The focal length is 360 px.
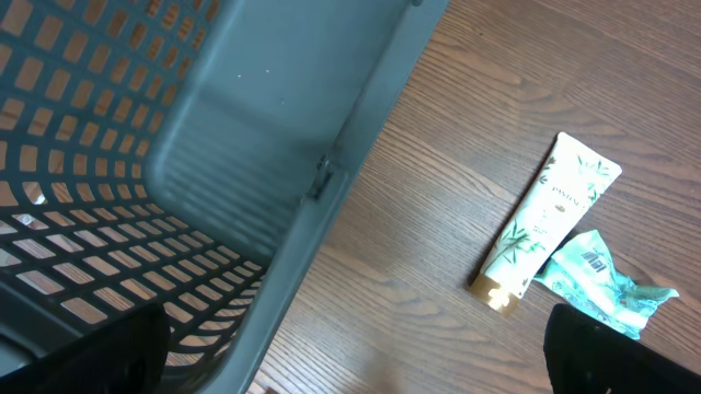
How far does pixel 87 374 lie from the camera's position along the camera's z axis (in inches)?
2.50

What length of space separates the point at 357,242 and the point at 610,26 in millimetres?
389

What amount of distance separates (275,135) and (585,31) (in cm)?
39.0

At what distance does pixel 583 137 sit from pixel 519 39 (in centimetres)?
13.7

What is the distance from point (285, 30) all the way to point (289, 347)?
1.318ft

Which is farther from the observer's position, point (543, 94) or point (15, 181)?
point (543, 94)

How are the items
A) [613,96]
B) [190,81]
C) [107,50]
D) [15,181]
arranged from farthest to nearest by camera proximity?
[190,81] > [613,96] > [107,50] > [15,181]

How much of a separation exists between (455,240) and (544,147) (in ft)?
0.49

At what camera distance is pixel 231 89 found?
458 millimetres

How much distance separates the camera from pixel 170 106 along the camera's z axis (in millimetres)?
448

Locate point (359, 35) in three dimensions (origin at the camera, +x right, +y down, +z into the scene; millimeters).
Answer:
(9, -202, 441)

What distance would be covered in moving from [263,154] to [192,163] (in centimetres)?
9.7

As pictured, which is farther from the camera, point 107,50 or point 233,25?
point 233,25

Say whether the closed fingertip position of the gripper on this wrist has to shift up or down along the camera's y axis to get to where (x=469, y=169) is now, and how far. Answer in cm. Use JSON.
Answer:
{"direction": "up", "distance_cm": 6.8}

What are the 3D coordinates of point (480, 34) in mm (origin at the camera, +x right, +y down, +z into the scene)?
(154, -198, 426)

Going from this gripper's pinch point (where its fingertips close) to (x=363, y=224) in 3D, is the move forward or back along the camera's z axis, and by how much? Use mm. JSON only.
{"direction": "forward", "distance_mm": 340}

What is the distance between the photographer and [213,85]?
461 mm

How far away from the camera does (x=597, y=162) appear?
0.40m

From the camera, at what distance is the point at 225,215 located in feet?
1.49

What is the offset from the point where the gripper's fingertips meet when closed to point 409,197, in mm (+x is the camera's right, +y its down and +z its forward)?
(69, -35, 335)

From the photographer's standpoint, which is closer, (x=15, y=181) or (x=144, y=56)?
(x=15, y=181)

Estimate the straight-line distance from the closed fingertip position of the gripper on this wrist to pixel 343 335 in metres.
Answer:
0.36

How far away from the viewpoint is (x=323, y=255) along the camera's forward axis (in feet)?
1.45

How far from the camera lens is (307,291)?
0.44m

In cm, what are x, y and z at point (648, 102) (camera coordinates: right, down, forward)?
(33.8, -11.0, 40.1)

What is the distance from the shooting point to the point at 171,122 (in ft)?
1.50

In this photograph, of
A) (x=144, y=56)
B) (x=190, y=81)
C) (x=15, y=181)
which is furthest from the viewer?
(x=190, y=81)
